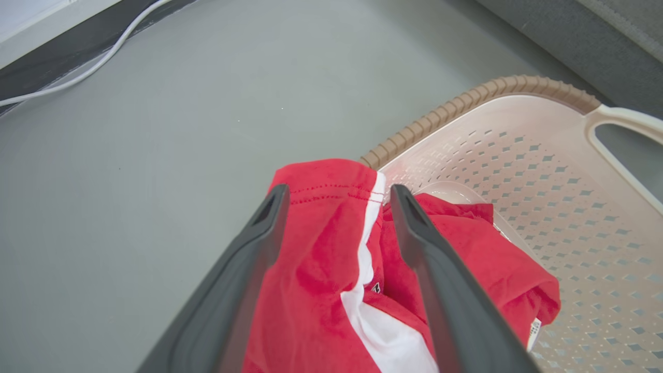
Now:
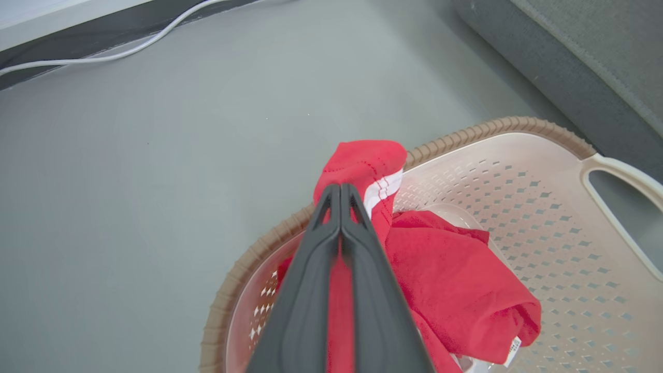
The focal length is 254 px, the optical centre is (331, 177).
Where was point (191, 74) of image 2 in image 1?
[153, 87]
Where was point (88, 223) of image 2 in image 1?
[73, 264]
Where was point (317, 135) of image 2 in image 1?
[296, 129]
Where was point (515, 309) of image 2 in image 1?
[529, 291]
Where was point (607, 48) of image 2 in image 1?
out of view
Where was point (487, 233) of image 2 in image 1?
[490, 206]
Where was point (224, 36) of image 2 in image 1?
[181, 38]
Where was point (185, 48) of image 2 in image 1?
[142, 59]
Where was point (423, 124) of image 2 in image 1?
[409, 97]
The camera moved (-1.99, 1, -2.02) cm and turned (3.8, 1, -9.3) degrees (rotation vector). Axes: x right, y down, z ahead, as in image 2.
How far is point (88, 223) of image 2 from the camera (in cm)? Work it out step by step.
In image 1: (73, 264)
Lens distortion: too large to triangulate
Depth by eye ≈ 22.7 cm
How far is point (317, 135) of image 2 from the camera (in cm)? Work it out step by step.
In image 1: (296, 129)
Lens distortion: small
Corrected for the turn = (296, 129) rotated by (-3.8, -1, 9.3) degrees = (299, 141)
Disparity in x = 299 - 317 = -18 px
Pixels from centre = 299 - 331 = -32 px
Depth = (focal length · move right - pixels from centre · move ahead) / disparity = (254 · (-1.99) - (-32) · (-2.02)) / (-18) = (-505.46 - 64.64) / (-18) = -570.1 / (-18) = 31.7 cm
